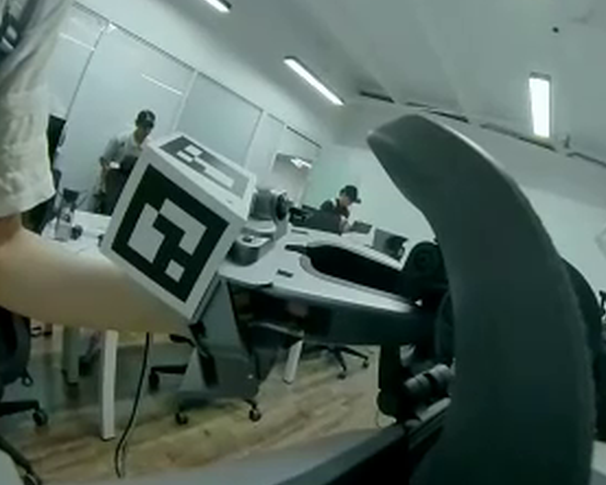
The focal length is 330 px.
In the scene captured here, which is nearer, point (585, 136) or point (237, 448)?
point (237, 448)

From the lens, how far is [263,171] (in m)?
5.404

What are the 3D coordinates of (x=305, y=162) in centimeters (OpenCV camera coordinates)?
(0.2, -137.3, 590.9)

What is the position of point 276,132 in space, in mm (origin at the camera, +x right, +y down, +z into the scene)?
(-461, -1703, 5346)

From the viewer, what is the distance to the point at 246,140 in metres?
5.012

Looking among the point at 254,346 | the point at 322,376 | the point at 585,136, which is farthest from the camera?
the point at 585,136

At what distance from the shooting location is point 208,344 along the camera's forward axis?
0.632 ft

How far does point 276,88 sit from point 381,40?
5.682 ft

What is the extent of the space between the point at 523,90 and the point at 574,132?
0.946 metres

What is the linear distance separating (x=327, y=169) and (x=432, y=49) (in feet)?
9.380

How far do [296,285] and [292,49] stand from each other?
214.88 inches

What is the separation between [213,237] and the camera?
17.3 centimetres

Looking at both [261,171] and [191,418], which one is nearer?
[191,418]

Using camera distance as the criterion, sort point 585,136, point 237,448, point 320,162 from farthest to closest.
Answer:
point 320,162 → point 585,136 → point 237,448

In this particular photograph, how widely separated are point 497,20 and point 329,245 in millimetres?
3404

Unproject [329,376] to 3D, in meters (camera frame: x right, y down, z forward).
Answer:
(0.152, 1.014, 2.443)

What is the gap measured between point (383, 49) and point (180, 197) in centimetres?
482.2

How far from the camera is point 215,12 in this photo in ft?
13.084

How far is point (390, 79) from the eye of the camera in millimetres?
4907

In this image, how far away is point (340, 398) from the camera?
2129 mm

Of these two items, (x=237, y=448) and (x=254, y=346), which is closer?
(x=254, y=346)

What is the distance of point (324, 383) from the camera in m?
2.316

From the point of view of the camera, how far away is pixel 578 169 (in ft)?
11.176
